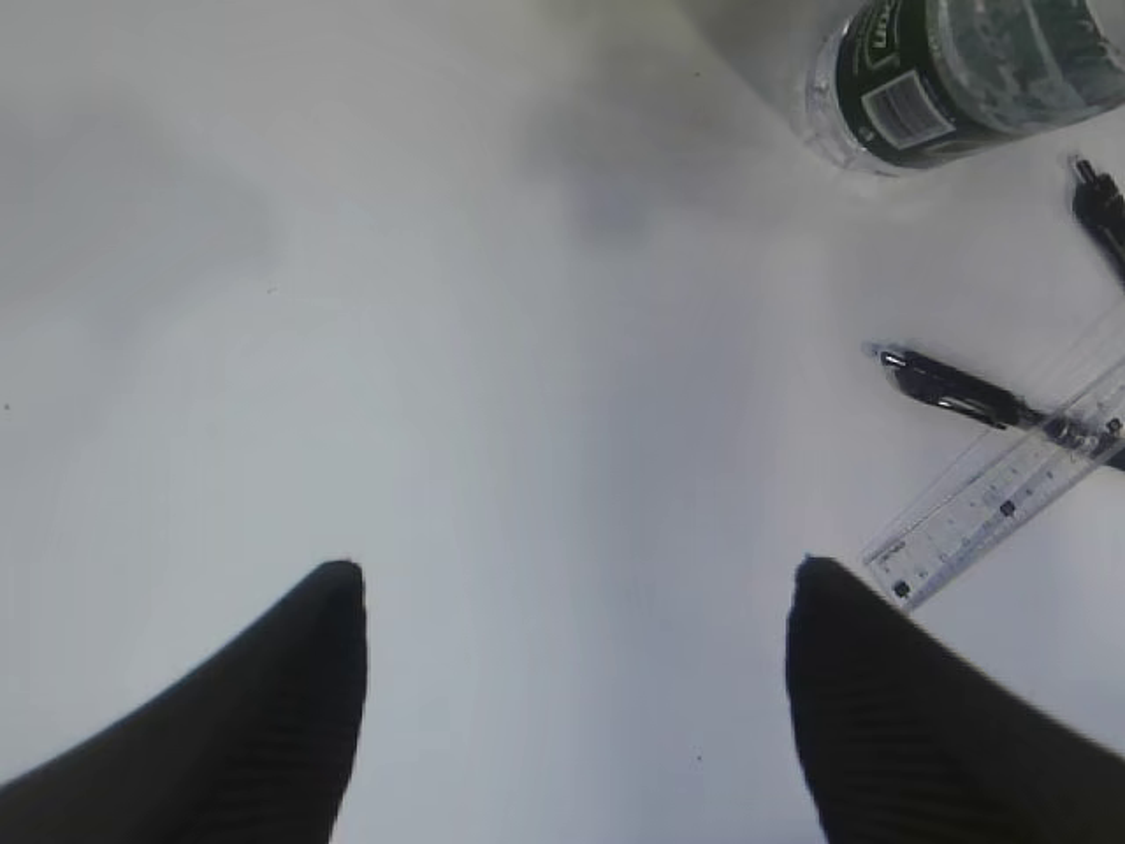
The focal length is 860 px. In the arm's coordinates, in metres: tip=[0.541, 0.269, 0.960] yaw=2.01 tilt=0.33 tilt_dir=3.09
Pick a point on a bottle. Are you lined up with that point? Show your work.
Bottle: at (950, 71)
Going straight down, the gripper lands at: (486, 441)
Error right in the picture ≈ 0.119 m
Error up in the picture ≈ 0.109 m
Picture right, in the arm's axes = (cos(yaw), sin(yaw)) = (cos(2.01), sin(2.01)) = (-0.425, 0.905)
Picture up, in the arm's axes = (-sin(yaw), cos(yaw)) = (-0.905, -0.425)
Move = error right · picture right + error up · picture up = 0.119 · (-0.425, 0.905) + 0.109 · (-0.905, -0.425) = (-0.149, 0.061) m
Target = tip + move = (0.541, 0.269) + (-0.149, 0.061) = (0.392, 0.330) m
Length of the move = √((-0.149)² + 0.061²) = 0.161 m
Lined up (within 0.02 m)? 0.161 ≥ 0.02, so no
